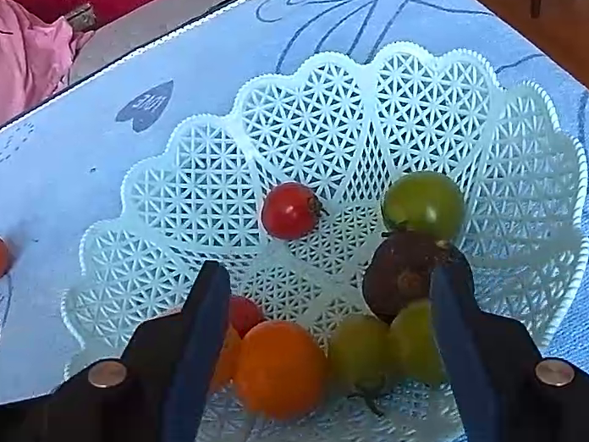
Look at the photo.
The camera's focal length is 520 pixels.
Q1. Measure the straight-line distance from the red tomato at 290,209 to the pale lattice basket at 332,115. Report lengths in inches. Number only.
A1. 2

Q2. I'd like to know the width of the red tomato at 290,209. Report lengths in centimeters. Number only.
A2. 3

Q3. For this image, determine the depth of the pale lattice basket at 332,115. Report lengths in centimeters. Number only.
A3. 28

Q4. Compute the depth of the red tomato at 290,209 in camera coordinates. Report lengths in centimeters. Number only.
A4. 25

